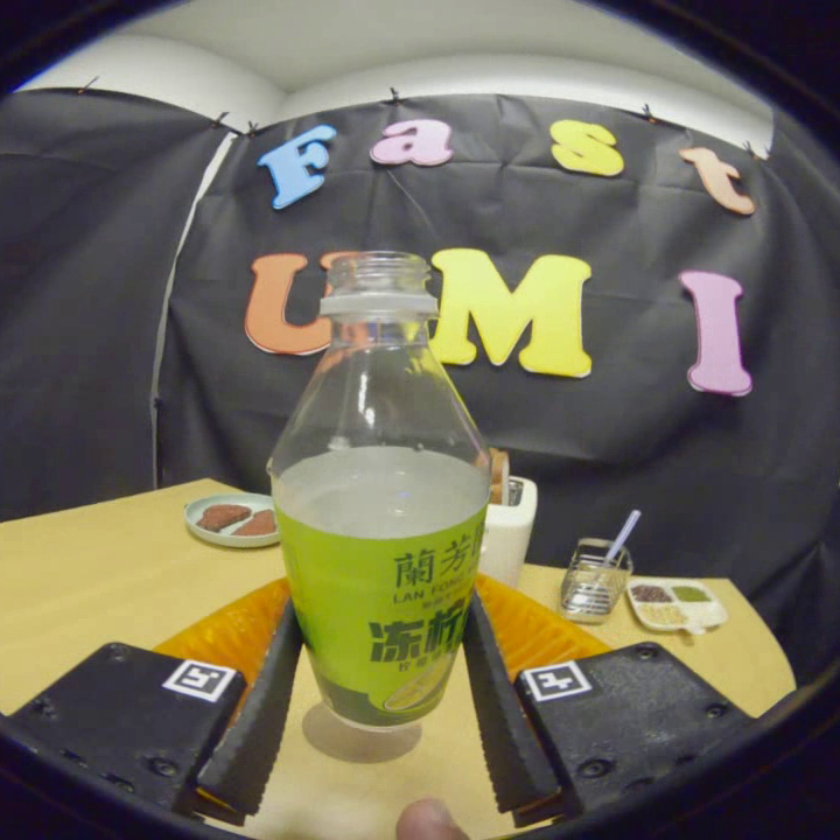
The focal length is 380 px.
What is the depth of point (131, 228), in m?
0.72
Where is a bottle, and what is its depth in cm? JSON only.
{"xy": [379, 464], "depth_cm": 8.7}
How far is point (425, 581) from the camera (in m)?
0.09
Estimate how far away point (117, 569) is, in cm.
36.9
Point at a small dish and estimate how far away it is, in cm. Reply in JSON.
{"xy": [260, 503], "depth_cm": 66.3}
